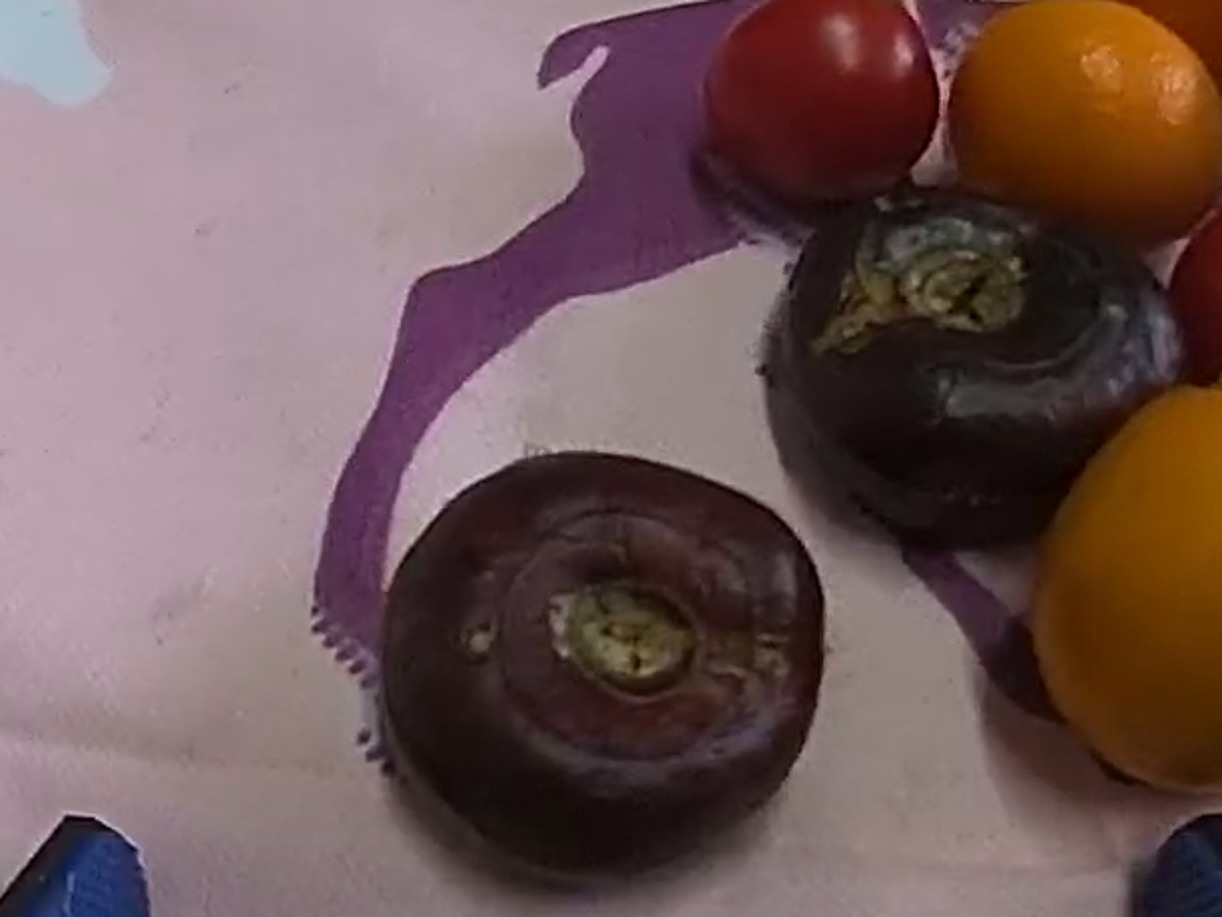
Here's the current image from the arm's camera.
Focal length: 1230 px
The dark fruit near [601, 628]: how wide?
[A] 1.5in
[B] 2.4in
[A] 1.5in
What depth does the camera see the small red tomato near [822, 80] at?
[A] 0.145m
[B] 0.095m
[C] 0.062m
[A] 0.145m
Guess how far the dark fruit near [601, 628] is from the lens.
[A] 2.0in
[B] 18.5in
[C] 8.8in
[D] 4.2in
[D] 4.2in
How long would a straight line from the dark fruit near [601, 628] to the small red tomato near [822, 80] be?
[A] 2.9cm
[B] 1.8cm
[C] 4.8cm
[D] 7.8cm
[D] 7.8cm
